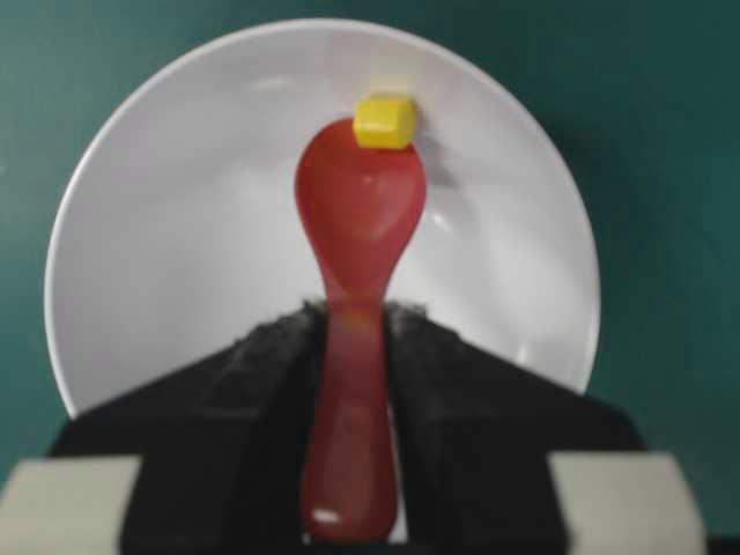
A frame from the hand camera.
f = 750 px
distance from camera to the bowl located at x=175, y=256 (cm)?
It's roughly 24.6cm from the lens.

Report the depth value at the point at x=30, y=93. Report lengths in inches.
Somewhere near 11.1in.

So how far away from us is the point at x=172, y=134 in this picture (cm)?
The point at x=172, y=134 sits about 22.8cm away.

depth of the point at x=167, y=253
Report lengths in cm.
I'd estimate 24.3cm.

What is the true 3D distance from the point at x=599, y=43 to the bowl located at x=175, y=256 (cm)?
Best guess: 16.3cm.

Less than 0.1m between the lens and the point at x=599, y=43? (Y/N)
N.

